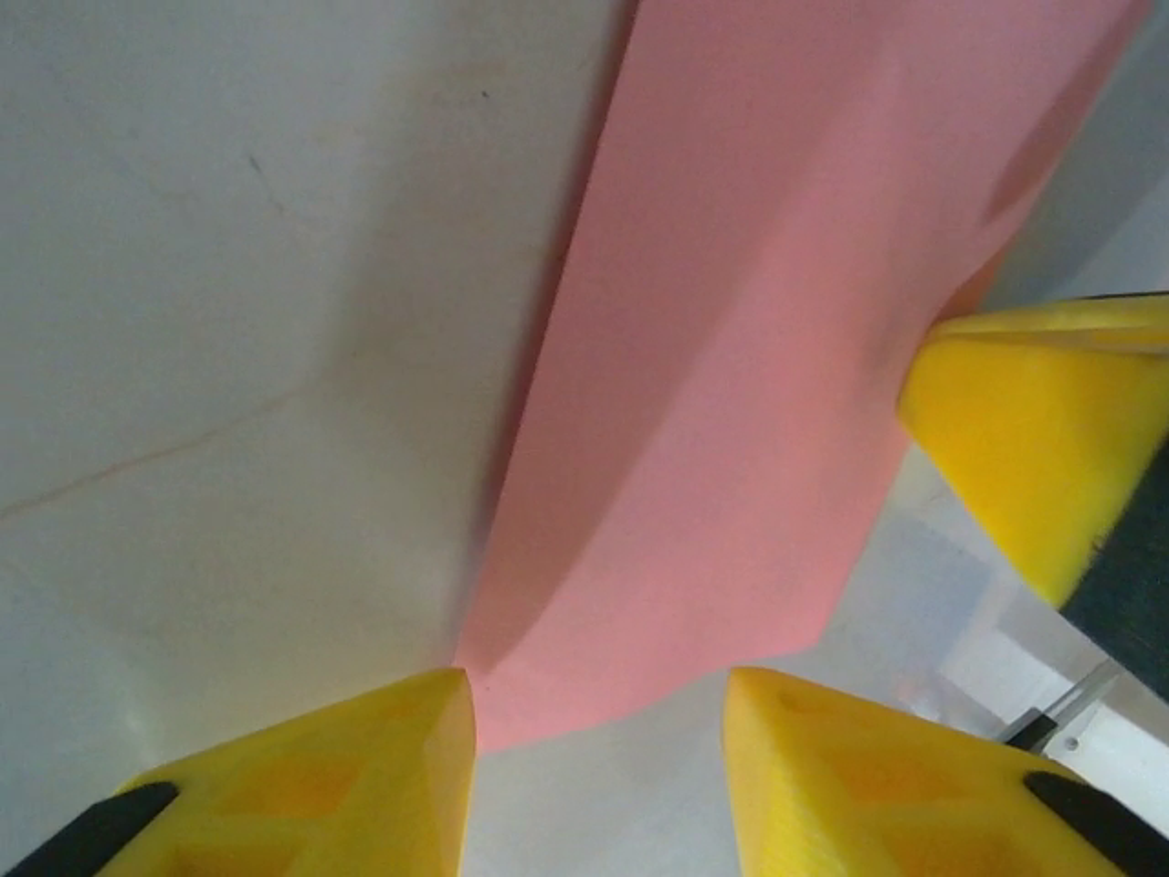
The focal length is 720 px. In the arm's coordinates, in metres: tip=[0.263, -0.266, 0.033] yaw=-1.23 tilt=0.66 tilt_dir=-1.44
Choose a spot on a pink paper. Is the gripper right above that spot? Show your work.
Pink paper: at (813, 165)
Where the gripper would land: (532, 633)
Error right in the image ≈ 0.046 m
Error up in the image ≈ 0.059 m
Image right, in the arm's axes = (cos(yaw), sin(yaw)) = (cos(-1.23), sin(-1.23)) = (0.334, -0.942)
Image up, in the arm's axes = (-sin(yaw), cos(yaw)) = (0.942, 0.334)
Move = error right × image right + error up × image up = 0.046 × (0.334, -0.942) + 0.059 × (0.942, 0.334) = (0.071, -0.024) m
New position = tip + move = (0.263, -0.266) + (0.071, -0.024) = (0.334, -0.290) m
Length of the move = √(0.071² + (-0.024)²) = 0.075 m
Lined up (within 0.02 m)? 0.075 ≥ 0.02, so no
